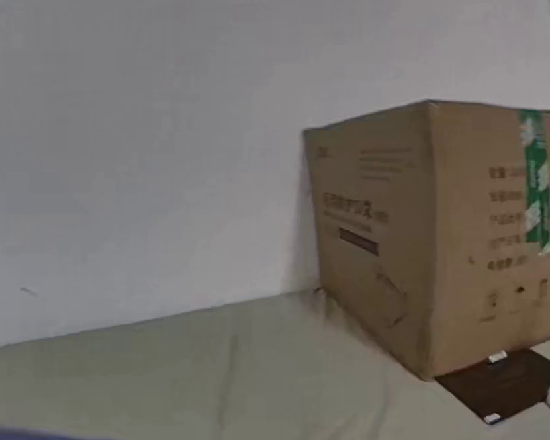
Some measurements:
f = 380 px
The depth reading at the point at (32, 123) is 937 mm.
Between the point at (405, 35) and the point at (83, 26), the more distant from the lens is the point at (405, 35).
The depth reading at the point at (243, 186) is 1128 mm.
